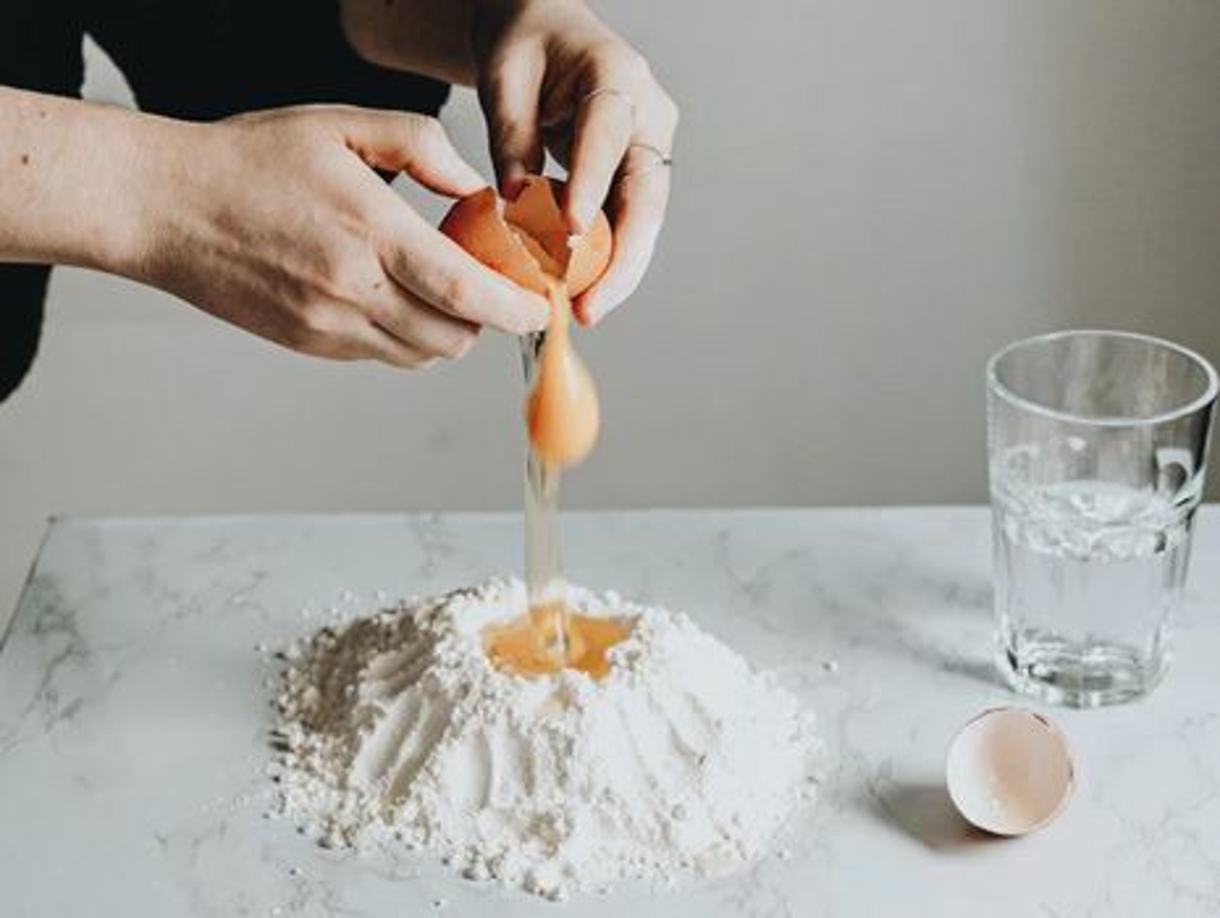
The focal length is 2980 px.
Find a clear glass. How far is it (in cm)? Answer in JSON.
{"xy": [1092, 507], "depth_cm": 103.4}
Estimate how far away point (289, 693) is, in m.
1.033
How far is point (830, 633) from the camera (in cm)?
106.0
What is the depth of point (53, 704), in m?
1.027
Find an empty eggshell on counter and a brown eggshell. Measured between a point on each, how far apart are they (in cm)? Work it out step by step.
Empty eggshell on counter: pixel (1008, 772), depth: about 97.0 cm
Brown eggshell: pixel (531, 237), depth: about 97.3 cm
Gap in the image plane: about 23.4 cm
Depth gap = 97.3 - 97.0 = 0.3 cm
Total distance = sqrt(gap in the image plane^2 + depth gap^2) = sqrt(23.4^2 + 0.3^2) = 23.4 cm
